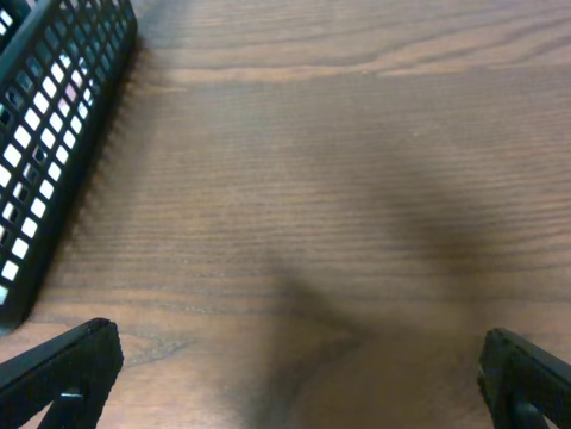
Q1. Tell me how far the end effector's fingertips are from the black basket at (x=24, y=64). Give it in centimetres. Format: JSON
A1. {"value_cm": 20.0}

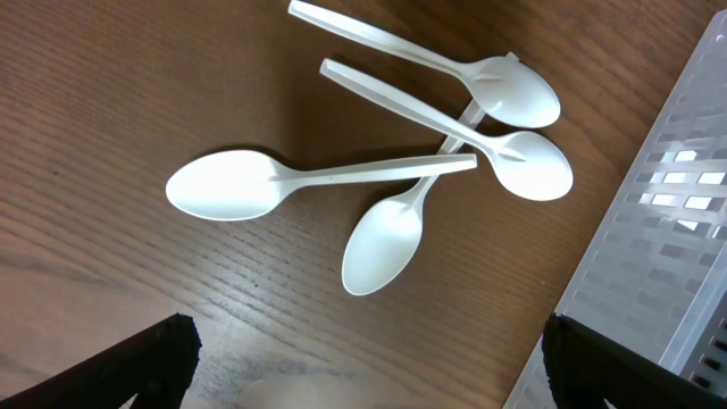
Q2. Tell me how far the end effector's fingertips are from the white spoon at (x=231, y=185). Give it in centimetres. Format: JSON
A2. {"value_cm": 13.2}

